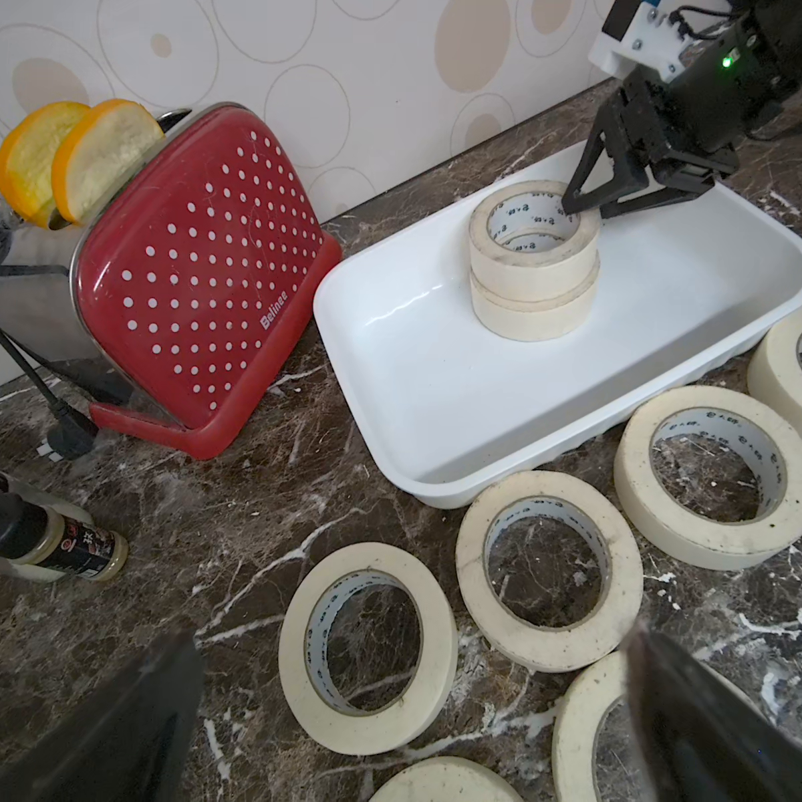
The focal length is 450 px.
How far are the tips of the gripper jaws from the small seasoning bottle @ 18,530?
Roughly 35.0 centimetres.

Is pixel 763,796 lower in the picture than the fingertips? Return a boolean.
True.

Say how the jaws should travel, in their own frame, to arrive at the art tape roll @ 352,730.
Left by 3.5 centimetres, down by 19.5 centimetres and forward by 9.2 centimetres.

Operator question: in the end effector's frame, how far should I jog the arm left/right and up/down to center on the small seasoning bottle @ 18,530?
Left by 27.3 centimetres and down by 12.8 centimetres.

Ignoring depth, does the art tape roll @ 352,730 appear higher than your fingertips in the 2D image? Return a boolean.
False.

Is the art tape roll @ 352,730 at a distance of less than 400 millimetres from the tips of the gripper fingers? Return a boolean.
True

